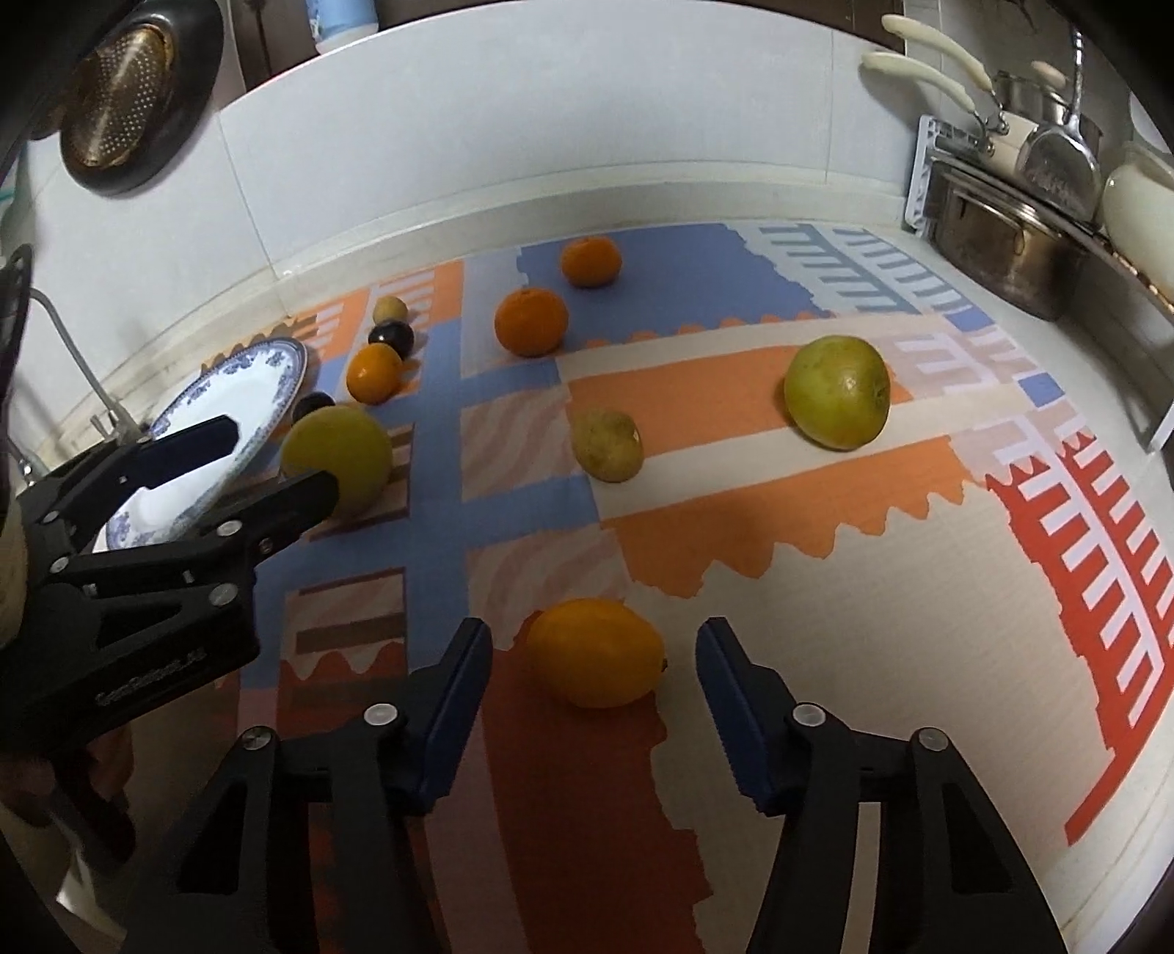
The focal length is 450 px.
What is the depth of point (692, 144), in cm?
32.3
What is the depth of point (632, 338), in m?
0.243
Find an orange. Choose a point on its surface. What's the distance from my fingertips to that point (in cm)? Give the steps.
Where the fingertips would meet: pixel (597, 629), depth ≈ 12.9 cm
Orange: pixel (596, 654), depth ≈ 11.5 cm
Forward = object depth - fingertip depth = 11.5 - 12.9 = -1.4 cm
Right of the fingertips ≈ 0.0 cm
Down from the fingertips ≈ 0.3 cm
Distance = √(forward² + right² + down²) = √((-1.4)² + 0.0² + 0.3²) = 1.4 cm
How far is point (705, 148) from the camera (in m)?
0.326
